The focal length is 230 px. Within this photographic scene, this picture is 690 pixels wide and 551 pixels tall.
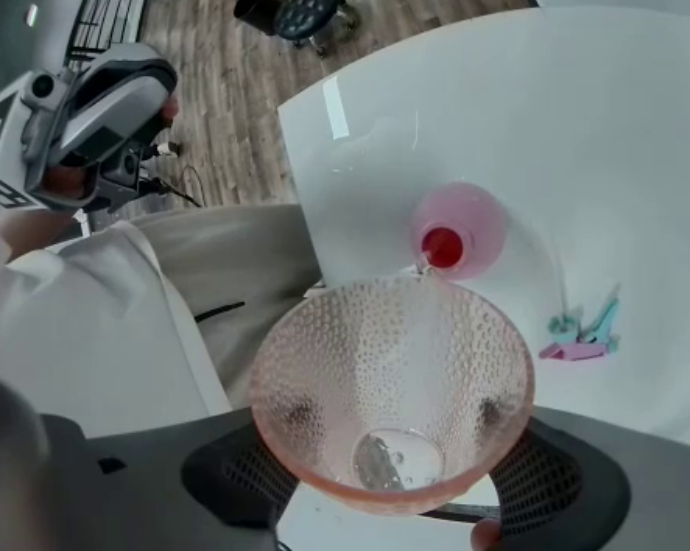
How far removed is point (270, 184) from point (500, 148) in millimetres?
1380

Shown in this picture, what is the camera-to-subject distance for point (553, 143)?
0.15 meters

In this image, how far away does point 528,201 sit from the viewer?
0.18 meters

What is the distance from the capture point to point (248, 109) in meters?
1.31

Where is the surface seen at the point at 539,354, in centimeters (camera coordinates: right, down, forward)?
(22.5, 9.3, 20.8)

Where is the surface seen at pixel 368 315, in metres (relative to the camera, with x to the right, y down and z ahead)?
(0.009, 0.016, 0.096)

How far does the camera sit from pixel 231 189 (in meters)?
1.55

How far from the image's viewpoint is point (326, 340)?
0.307 feet

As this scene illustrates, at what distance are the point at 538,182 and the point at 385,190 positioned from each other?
0.16 m

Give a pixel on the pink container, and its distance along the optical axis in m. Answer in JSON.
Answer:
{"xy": [460, 228], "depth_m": 0.099}

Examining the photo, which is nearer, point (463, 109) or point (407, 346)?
point (407, 346)

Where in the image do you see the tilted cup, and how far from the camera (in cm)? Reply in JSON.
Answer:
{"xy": [394, 361], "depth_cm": 9.7}

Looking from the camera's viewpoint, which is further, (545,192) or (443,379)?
(545,192)

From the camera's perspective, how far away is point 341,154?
271 millimetres

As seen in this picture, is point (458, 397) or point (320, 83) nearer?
point (458, 397)

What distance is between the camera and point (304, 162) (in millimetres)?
300

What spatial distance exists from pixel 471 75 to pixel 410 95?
0.219 ft

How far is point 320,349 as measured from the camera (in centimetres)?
9.2

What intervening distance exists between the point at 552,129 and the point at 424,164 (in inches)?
5.31
